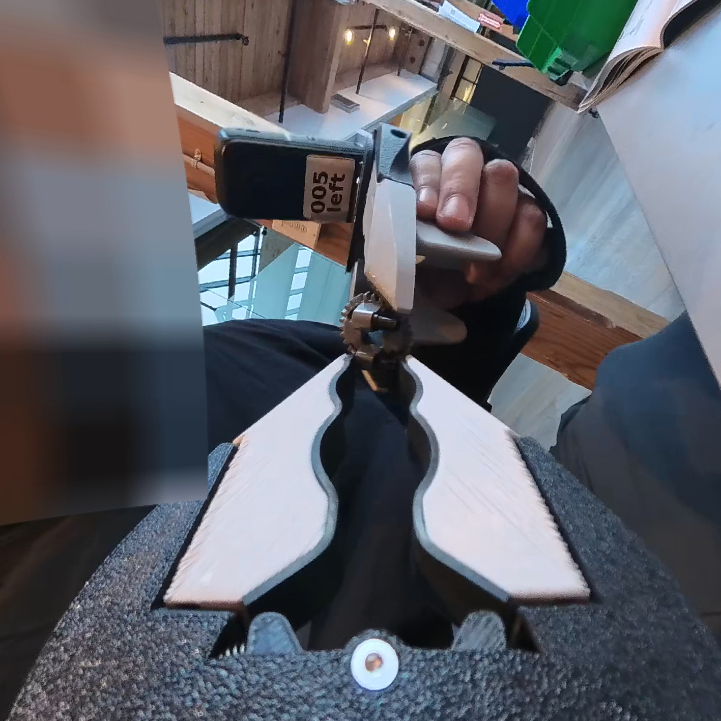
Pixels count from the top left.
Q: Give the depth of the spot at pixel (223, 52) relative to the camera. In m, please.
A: Looks like 4.071 m.
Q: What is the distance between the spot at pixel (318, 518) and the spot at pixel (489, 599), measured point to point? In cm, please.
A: Somewhere around 3.2 cm.
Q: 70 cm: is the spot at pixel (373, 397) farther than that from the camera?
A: no
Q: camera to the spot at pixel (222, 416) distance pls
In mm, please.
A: 334 mm or so.
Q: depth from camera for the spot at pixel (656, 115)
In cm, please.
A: Its depth is about 23.5 cm.
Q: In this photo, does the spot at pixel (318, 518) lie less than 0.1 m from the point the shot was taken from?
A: yes
